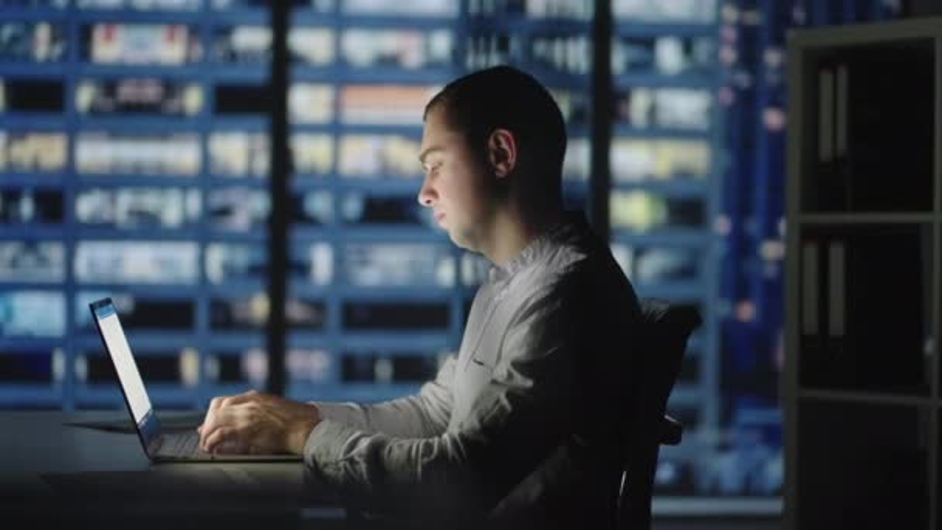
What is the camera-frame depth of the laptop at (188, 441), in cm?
309.7
